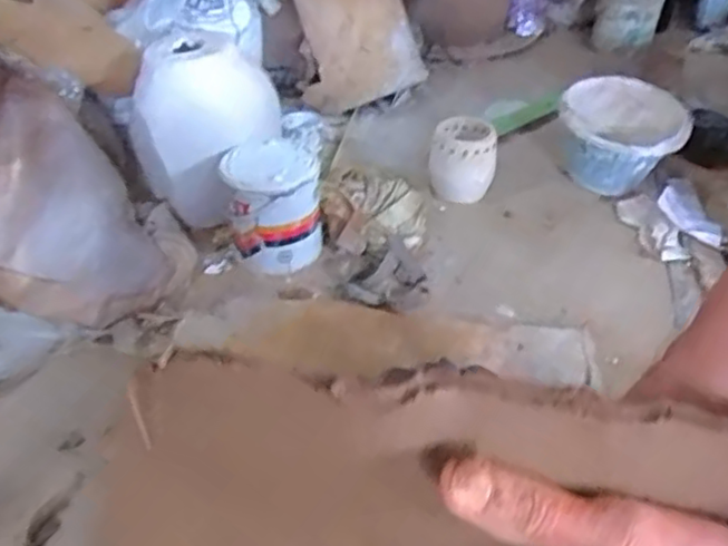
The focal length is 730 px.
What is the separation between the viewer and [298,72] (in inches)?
78.55

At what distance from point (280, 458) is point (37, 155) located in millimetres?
1185

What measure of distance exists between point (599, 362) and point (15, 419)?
0.927 metres

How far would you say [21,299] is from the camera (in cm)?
122.6

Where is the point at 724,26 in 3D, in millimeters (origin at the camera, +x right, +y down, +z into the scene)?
(1120, -768, 2274)

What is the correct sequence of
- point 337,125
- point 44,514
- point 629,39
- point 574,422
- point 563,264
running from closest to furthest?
point 574,422
point 44,514
point 563,264
point 337,125
point 629,39

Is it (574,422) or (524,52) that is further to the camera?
(524,52)

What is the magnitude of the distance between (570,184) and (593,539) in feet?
4.842

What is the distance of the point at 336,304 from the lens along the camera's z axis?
4.250 ft

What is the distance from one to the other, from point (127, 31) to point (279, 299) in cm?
85.0

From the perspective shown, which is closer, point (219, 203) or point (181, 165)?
point (181, 165)

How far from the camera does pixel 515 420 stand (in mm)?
248

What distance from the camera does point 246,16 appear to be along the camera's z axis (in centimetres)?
170.0

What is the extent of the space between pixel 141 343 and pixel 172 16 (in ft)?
2.692

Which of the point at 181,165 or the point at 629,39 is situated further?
the point at 629,39

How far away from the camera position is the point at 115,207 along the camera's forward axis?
1.313 metres

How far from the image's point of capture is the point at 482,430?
0.252 meters

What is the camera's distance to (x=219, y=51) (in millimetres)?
1375

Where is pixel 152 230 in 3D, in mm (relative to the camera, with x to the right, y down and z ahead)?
(-409, -83, 1412)

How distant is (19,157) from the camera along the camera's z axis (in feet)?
4.070

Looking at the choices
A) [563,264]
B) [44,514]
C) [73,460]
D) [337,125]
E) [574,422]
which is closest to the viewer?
[574,422]

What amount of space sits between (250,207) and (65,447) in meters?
0.491

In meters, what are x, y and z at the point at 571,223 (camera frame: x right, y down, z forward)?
(0.436, -0.104, 1.536)
